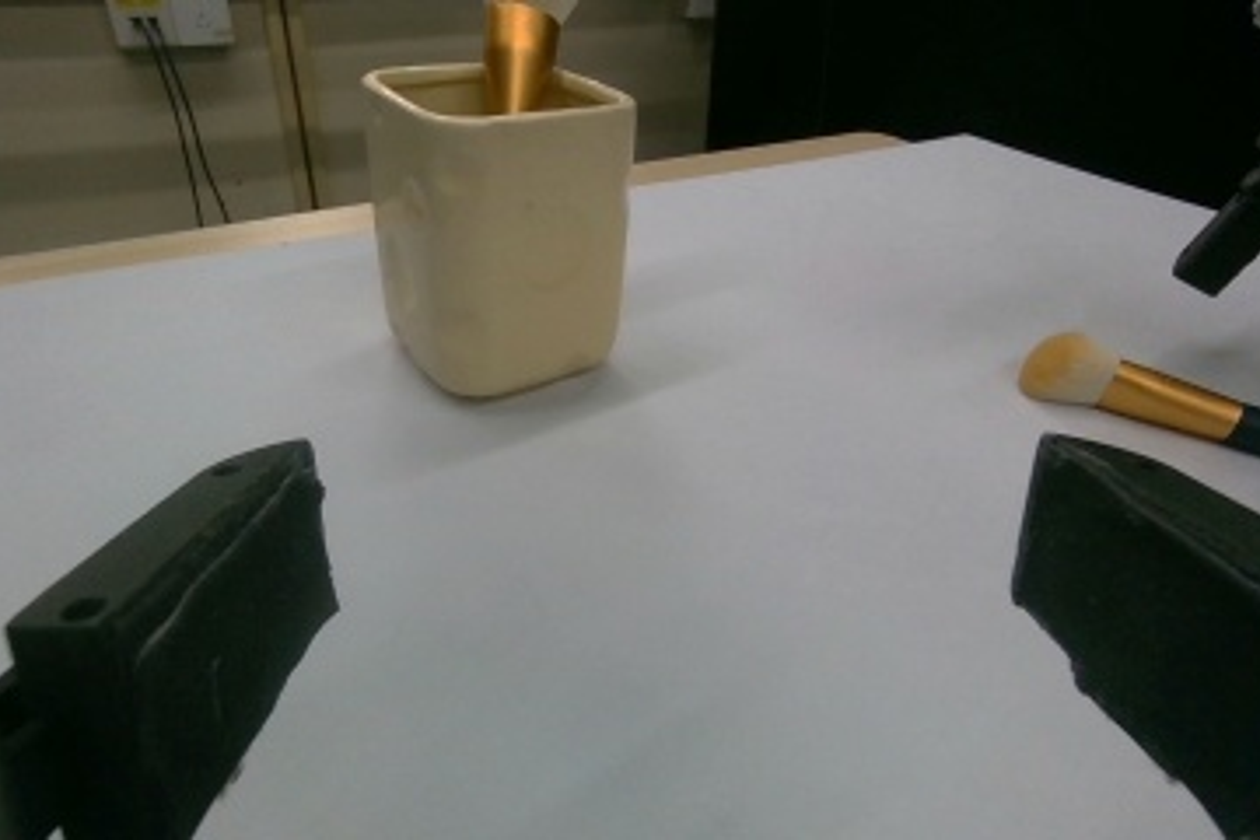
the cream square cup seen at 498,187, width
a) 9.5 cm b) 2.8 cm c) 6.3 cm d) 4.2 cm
a

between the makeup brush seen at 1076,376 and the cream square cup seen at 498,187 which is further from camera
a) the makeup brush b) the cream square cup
a

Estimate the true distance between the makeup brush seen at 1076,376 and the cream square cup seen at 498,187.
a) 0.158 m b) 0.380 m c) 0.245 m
c

